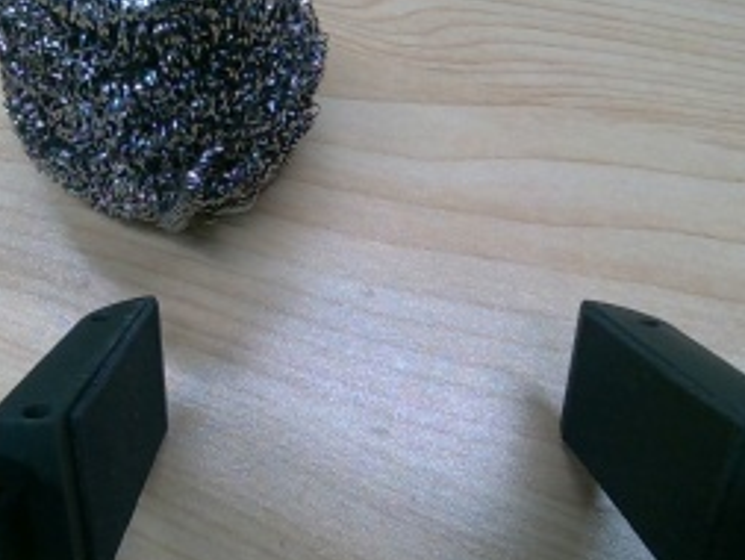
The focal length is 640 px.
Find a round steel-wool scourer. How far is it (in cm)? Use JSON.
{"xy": [160, 60], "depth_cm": 9.0}
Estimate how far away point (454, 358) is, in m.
0.113
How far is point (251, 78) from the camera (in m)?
0.100
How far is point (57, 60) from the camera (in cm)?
9.3
